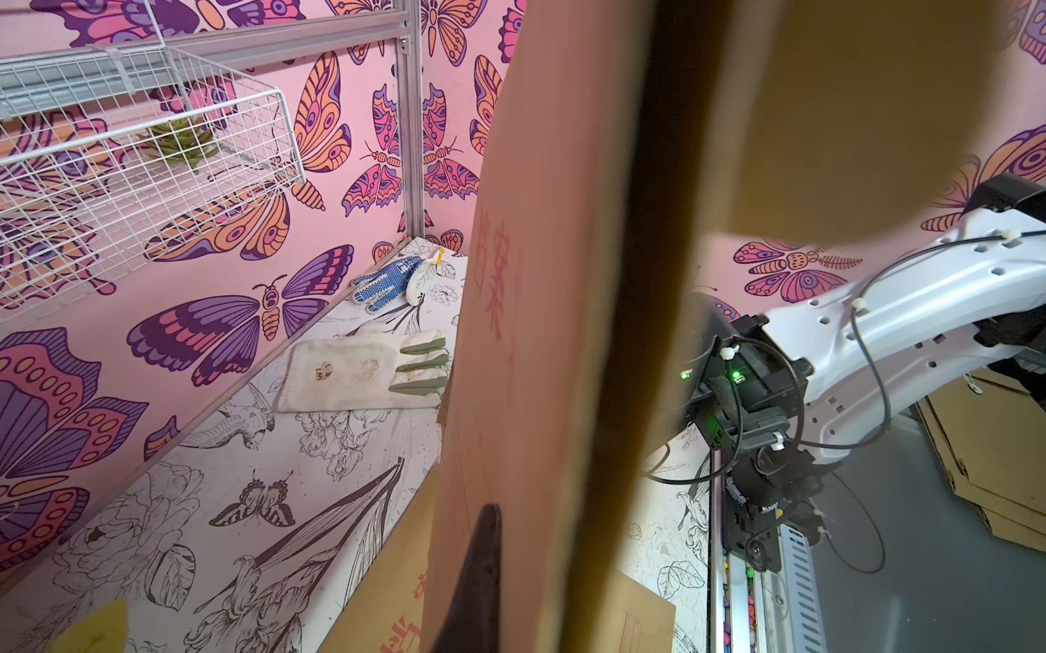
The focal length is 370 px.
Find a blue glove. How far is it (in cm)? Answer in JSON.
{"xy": [379, 287], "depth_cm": 74.2}
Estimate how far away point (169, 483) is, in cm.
46.5
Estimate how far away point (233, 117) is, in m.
0.46
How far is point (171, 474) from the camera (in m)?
0.47
